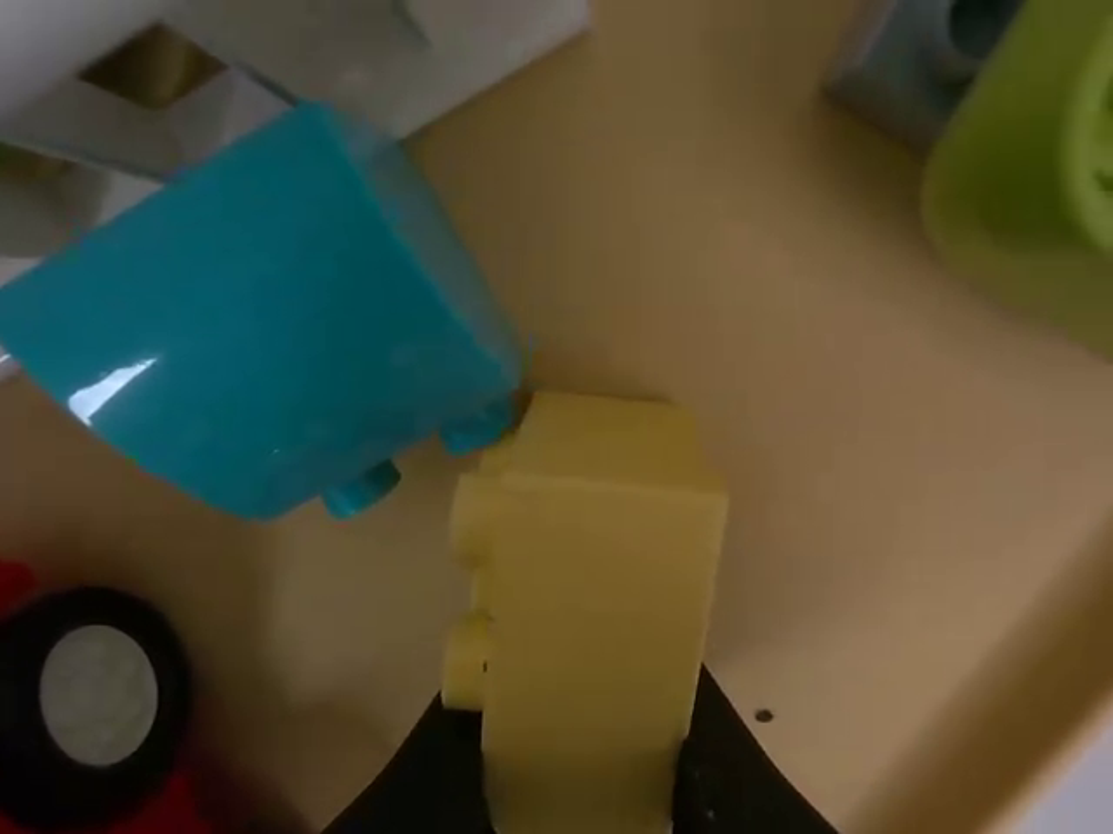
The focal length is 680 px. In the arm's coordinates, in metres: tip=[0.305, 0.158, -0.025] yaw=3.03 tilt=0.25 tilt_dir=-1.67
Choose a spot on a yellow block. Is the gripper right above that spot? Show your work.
Yellow block: pixel (599, 608)
Spot straight below the gripper: (574, 669)
Offset right in the image: about 0.003 m
Offset up in the image: about 0.026 m
Image right, in the arm's axes = (cos(yaw), sin(yaw)) = (cos(3.03), sin(3.03)) = (-0.994, 0.111)
Image up, in the arm's axes = (-sin(yaw), cos(yaw)) = (-0.111, -0.994)
Move = offset right * image right + offset up * image up = 0.003 * (-0.994, 0.111) + 0.026 * (-0.111, -0.994) = (-0.006, -0.026) m
Goal = tip + move = (0.305, 0.158) + (-0.006, -0.026) = (0.299, 0.132) m
Length of the move = sqrt((-0.006)^2 + (-0.026)^2) = 0.027 m
Lined up (within 0.02 m)? 0.027 >= 0.02, so no
